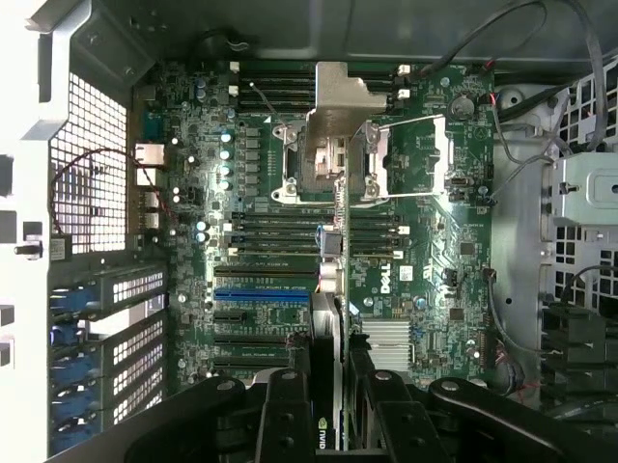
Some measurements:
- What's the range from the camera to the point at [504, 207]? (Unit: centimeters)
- 34.6 cm
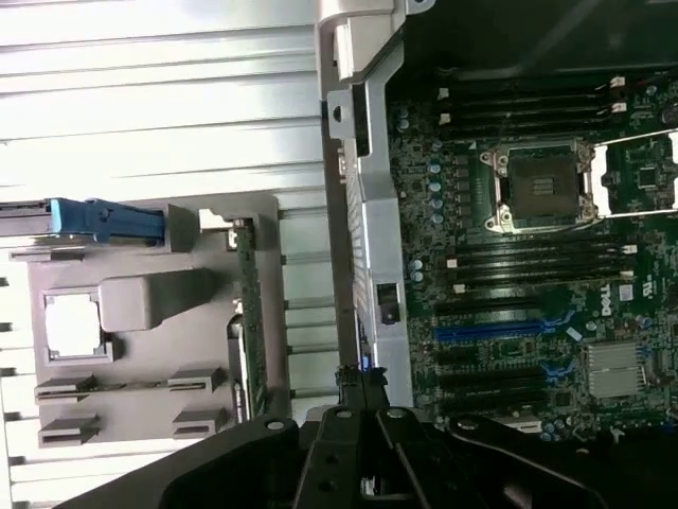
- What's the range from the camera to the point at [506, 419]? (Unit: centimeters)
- 34.7 cm
